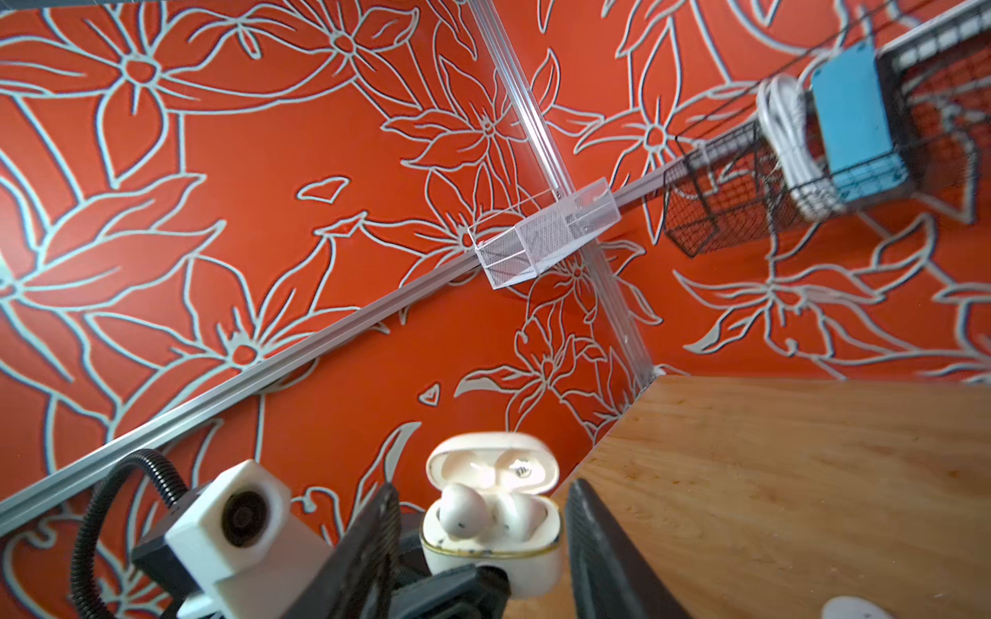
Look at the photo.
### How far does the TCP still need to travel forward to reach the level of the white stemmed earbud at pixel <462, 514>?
1.3 centimetres in the pointing direction.

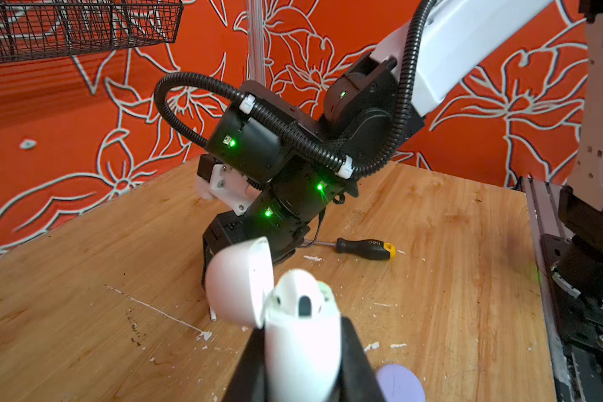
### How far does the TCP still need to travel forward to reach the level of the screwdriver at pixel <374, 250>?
27.1 centimetres in the pointing direction.

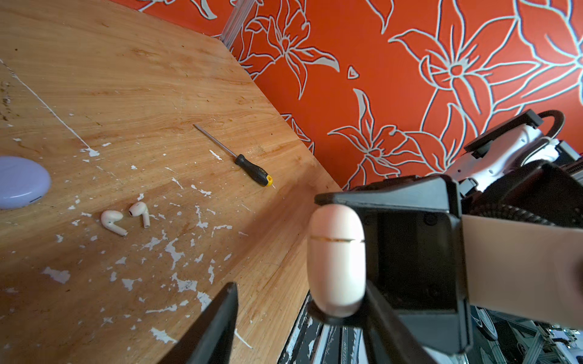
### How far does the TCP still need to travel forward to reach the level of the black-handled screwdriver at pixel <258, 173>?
32.1 centimetres in the pointing direction.

